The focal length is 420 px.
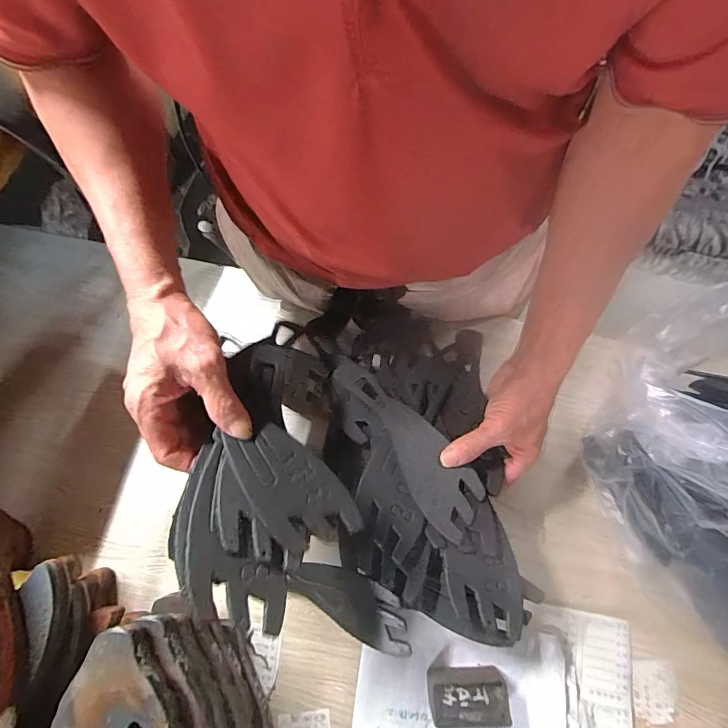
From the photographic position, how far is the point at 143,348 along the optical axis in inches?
11.57

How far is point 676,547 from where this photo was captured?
335mm

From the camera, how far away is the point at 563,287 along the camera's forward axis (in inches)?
13.64

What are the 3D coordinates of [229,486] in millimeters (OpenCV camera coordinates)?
(-96, 87, 296)

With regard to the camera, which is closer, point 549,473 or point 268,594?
point 268,594

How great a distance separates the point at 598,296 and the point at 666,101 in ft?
0.441

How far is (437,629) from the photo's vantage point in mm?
416

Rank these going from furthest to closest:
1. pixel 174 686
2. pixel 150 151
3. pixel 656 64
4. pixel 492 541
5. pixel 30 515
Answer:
1. pixel 30 515
2. pixel 492 541
3. pixel 150 151
4. pixel 174 686
5. pixel 656 64

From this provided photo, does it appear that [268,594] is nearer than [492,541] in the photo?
Yes

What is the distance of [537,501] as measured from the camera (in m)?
0.455

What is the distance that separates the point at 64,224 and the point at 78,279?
4.72 inches

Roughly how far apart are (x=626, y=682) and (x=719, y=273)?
1375mm

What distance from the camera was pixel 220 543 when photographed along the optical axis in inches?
10.86

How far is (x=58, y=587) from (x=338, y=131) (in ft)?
1.340

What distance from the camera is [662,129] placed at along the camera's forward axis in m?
0.287

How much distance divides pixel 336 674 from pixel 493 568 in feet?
0.651

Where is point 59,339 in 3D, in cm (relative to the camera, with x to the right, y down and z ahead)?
(-38.9, -3.2, 53.2)

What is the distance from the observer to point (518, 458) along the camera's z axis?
387mm

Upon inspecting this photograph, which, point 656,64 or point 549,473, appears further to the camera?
point 549,473

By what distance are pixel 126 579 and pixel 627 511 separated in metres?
0.518

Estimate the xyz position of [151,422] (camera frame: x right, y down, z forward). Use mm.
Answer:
(-148, 41, 290)

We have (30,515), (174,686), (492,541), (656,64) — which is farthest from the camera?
(30,515)

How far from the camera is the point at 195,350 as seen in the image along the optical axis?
294mm
